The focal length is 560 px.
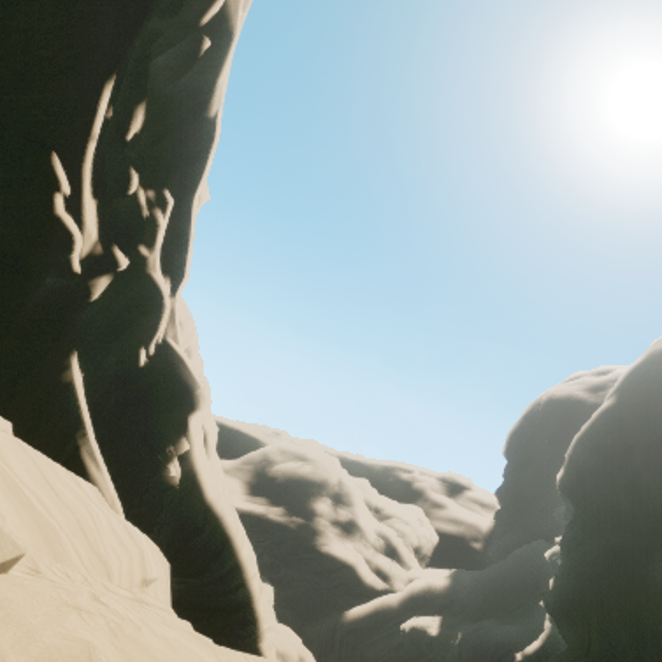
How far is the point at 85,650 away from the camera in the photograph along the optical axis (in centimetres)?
542

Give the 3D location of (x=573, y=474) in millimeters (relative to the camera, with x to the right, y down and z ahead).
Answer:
(17123, 10201, 40953)

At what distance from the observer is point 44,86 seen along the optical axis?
1144cm

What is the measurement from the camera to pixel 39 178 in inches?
467

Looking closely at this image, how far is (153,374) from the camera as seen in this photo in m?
19.2

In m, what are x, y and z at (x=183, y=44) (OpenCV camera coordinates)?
(-3.62, -6.97, 13.37)

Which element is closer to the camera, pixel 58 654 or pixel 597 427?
pixel 58 654

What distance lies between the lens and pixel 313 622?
7542 cm

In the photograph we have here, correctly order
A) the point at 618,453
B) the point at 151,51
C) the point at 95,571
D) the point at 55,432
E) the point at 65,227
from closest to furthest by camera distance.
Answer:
the point at 95,571 → the point at 65,227 → the point at 151,51 → the point at 55,432 → the point at 618,453

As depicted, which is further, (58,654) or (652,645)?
(652,645)

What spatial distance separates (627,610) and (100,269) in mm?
32487

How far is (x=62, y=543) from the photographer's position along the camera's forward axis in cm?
947

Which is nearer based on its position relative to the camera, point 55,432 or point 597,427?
point 55,432

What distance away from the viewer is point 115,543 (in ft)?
39.7

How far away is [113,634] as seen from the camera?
6.31 m

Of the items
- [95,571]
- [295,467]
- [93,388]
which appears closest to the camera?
[95,571]

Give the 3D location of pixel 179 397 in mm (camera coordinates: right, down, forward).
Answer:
(-5575, 2422, 20412)

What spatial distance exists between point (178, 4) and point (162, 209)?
5640mm

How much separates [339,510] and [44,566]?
244 feet

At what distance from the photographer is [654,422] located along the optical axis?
3470cm

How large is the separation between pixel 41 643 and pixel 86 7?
469 inches

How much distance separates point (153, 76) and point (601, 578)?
35756 mm

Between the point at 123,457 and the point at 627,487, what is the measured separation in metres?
31.0
